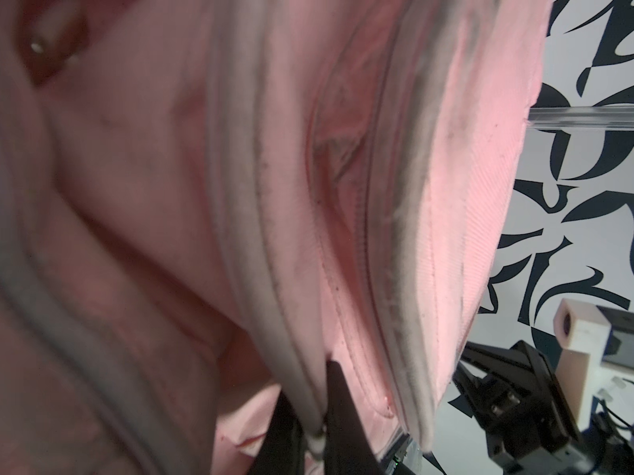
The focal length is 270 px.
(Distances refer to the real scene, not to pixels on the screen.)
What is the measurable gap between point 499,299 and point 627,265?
24.1 centimetres

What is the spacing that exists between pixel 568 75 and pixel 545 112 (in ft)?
0.416

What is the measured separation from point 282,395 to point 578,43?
717 millimetres

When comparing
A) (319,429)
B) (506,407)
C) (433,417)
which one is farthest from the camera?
(506,407)

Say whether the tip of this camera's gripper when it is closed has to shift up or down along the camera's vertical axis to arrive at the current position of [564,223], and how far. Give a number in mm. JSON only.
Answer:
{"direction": "up", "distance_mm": 78}

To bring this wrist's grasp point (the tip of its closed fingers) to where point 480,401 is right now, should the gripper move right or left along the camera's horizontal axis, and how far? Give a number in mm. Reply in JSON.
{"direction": "right", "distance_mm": 157}

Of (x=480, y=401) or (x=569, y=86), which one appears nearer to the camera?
(x=480, y=401)

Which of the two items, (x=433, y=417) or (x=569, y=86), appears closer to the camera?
(x=433, y=417)

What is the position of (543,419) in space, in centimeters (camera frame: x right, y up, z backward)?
(18.6, -14.0, -22.9)

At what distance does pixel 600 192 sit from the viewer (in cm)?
61.1

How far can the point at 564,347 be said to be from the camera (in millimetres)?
219

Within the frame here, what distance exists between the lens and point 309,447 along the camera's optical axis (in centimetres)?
7.3

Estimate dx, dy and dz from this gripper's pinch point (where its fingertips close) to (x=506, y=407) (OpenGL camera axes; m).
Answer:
(0.172, -0.094, -0.152)

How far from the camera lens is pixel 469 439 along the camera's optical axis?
0.729 m

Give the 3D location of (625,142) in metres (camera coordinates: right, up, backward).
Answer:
(0.679, 0.196, -0.595)

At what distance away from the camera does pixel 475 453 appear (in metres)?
0.721

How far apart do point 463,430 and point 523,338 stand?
0.284 meters

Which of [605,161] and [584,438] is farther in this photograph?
[605,161]

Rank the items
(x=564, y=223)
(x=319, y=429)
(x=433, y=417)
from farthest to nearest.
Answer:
(x=564, y=223) > (x=433, y=417) > (x=319, y=429)

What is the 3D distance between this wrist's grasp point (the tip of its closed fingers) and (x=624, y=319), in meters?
0.257

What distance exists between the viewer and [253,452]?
9.4cm

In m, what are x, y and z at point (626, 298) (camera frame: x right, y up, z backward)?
(0.642, -0.118, -0.572)

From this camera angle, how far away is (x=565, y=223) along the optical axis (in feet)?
2.098

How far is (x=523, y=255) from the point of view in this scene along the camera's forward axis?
2.226 feet

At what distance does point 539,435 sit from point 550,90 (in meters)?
0.686

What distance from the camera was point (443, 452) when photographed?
0.761 m
